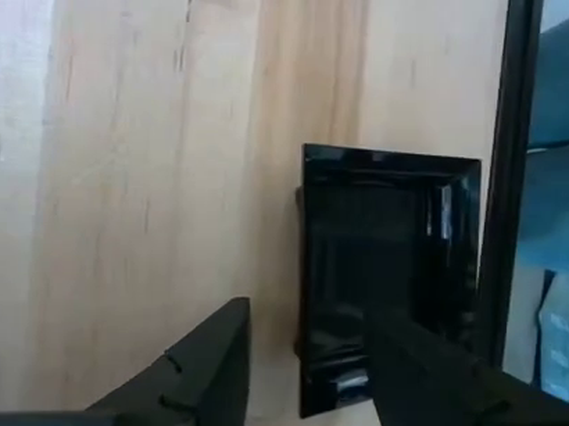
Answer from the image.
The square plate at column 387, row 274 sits 2.5 centimetres from the gripper's fingertips.
